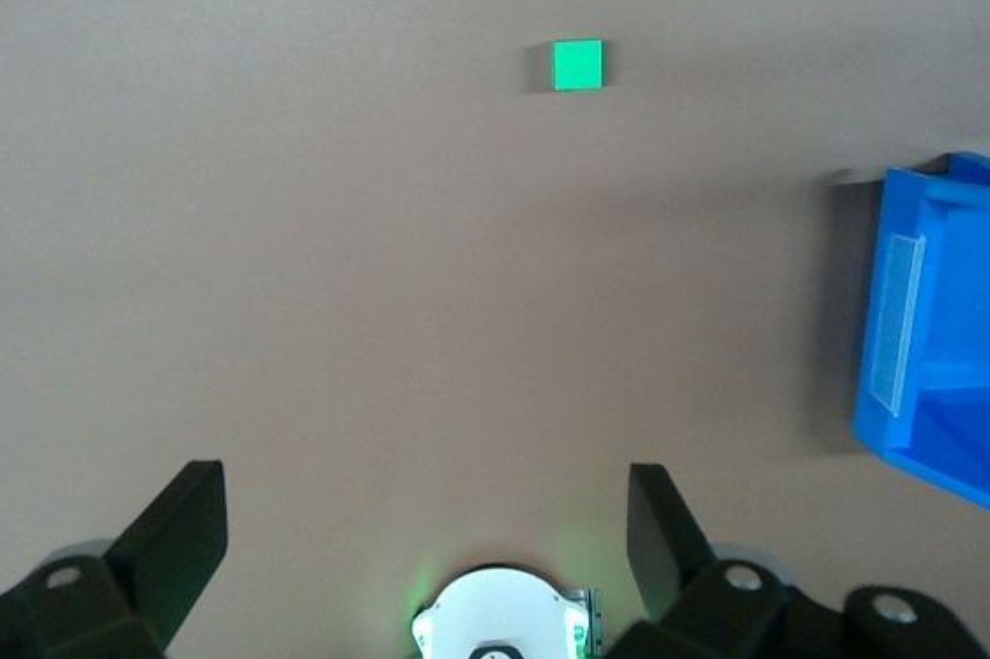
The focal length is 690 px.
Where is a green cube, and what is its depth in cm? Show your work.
Pixel: (578, 57)
Endpoints: (577, 39), (577, 89)
Size in the image = 89 - 39 = 50 px
Actual size ≈ 3.6 cm
Distance = focal length * actual size / size in the image = 690 * 3.6 / 50 = 49.7 cm
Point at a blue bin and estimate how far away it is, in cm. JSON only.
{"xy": [944, 405], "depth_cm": 59.6}
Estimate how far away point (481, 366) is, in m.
0.603
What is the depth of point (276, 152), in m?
0.548
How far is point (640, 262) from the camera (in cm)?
56.6
